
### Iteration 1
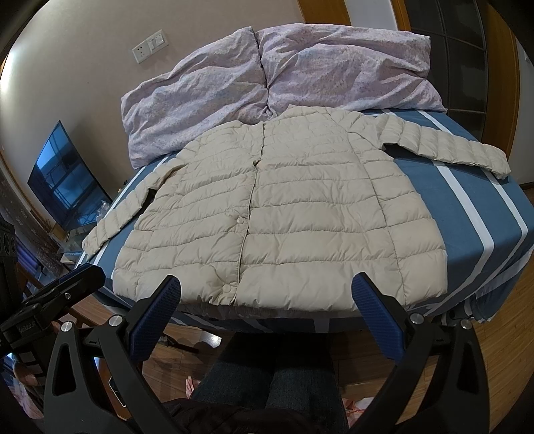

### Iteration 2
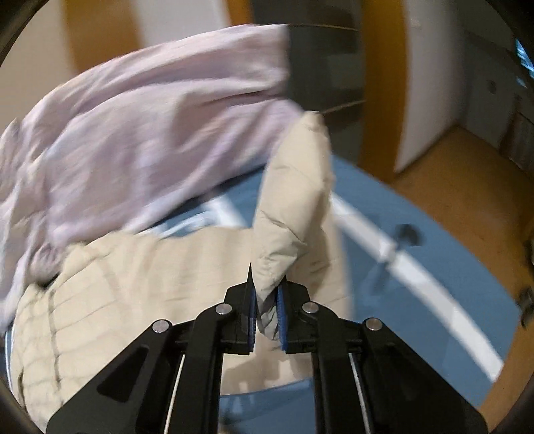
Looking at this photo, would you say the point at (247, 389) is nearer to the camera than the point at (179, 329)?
No.
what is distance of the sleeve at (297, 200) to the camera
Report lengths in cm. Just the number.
9.9
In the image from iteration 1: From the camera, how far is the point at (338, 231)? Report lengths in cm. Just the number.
24.4
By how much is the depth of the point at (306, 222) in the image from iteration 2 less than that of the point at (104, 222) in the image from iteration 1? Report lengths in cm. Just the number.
38.8
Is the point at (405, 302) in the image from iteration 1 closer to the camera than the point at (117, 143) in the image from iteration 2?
Yes.
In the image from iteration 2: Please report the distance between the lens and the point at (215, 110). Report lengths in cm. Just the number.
27.6
